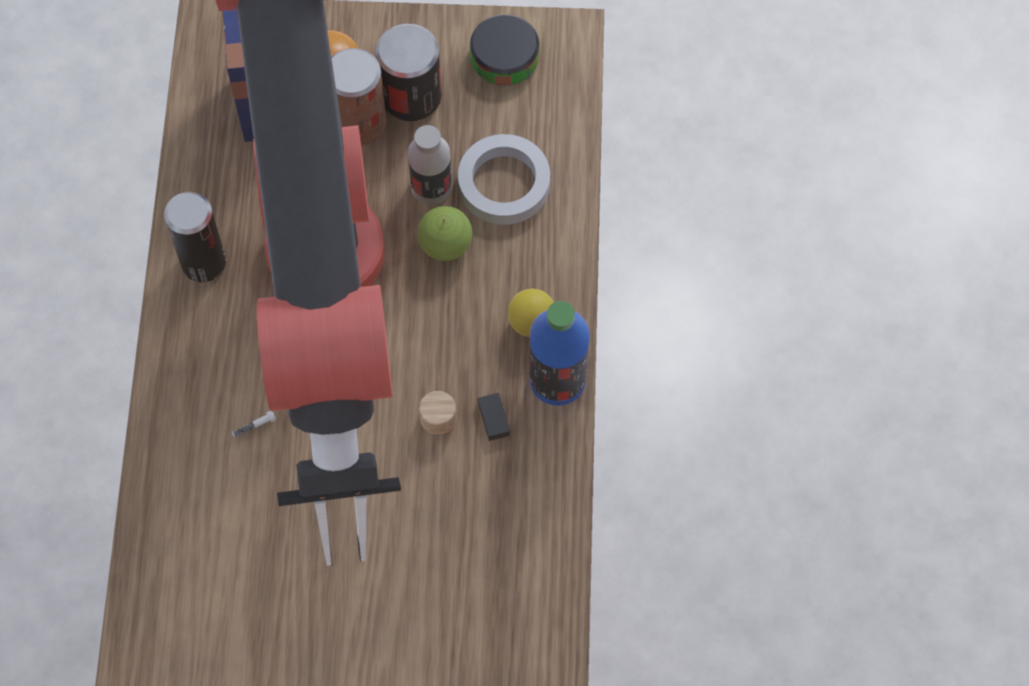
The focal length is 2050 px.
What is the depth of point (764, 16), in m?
3.395
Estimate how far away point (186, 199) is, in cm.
229.5
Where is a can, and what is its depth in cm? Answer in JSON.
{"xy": [359, 92], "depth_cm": 236.7}
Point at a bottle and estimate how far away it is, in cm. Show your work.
Position in the image: (559, 354)
Opposite edges: (530, 353), (588, 353)
Size in pixels = 588 - 530 = 58 px
True size ~ 6.3 cm
Distance = focal length * true size / size in pixels = 2050 * 6.3 / 58 = 222.7 cm
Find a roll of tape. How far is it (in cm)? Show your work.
Position in the image: (504, 149)
Opposite edges: (458, 179), (549, 179)
Size in pixels = 549 - 458 = 91 px
True size ~ 10.8 cm
Distance = focal length * true size / size in pixels = 2050 * 10.8 / 91 = 243.3 cm
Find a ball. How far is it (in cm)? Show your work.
Position in the image: (527, 309)
Opposite edges: (513, 328), (540, 290)
Size in pixels = sqrt((540 - 513)**2 + (328 - 290)**2) = 47 px
True size ~ 5.3 cm
Distance = focal length * true size / size in pixels = 2050 * 5.3 / 47 = 231.2 cm
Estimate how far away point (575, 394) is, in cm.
232.6
